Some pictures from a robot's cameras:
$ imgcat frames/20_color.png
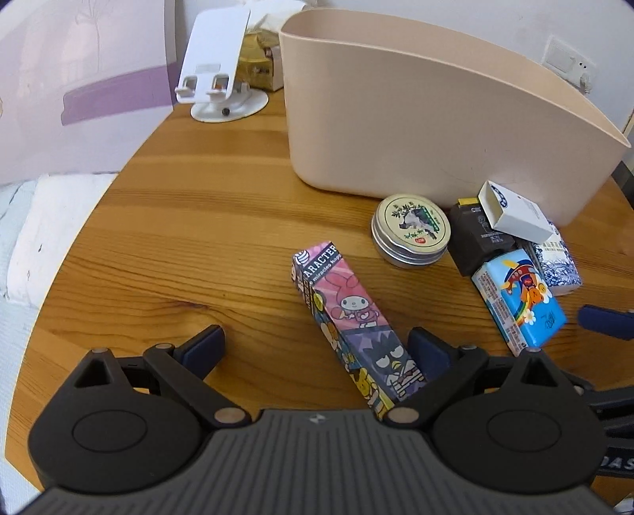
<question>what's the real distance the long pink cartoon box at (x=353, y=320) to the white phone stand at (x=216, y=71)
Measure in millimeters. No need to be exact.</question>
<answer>~272 mm</answer>
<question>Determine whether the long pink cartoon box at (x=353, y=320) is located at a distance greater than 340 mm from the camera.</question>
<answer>no</answer>
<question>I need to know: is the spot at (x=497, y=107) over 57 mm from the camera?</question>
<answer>yes</answer>
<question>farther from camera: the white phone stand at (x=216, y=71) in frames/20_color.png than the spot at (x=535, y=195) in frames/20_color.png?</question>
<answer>yes</answer>
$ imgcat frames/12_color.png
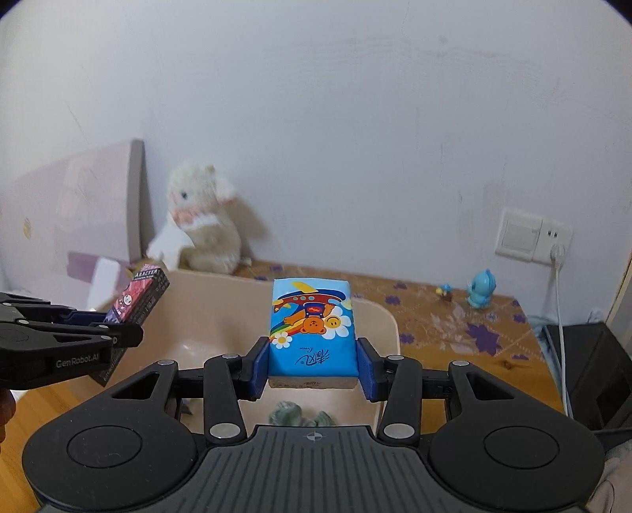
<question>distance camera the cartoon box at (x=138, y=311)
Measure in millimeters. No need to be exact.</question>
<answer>~204 mm</answer>
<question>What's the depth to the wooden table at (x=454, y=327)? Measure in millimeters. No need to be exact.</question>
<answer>~437 mm</answer>
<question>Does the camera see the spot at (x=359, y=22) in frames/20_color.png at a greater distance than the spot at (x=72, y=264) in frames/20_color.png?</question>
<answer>yes</answer>
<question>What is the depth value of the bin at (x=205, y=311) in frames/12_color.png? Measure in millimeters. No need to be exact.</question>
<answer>~346 mm</answer>
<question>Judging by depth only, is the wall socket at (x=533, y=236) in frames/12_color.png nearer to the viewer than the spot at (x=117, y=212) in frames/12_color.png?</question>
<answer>yes</answer>
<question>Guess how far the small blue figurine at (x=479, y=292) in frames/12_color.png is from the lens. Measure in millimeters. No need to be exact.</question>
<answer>~469 mm</answer>
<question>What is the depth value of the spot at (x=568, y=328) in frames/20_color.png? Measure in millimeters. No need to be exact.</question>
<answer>~162 mm</answer>
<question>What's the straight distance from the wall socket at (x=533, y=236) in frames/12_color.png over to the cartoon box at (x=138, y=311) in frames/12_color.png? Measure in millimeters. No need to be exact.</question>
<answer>~618 mm</answer>
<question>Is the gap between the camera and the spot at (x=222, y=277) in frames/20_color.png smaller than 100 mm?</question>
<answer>no</answer>
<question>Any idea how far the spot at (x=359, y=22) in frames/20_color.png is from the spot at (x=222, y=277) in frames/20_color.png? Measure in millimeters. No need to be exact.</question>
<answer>~292 mm</answer>
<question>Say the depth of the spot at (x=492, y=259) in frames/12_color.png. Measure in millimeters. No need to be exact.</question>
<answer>~500 mm</answer>
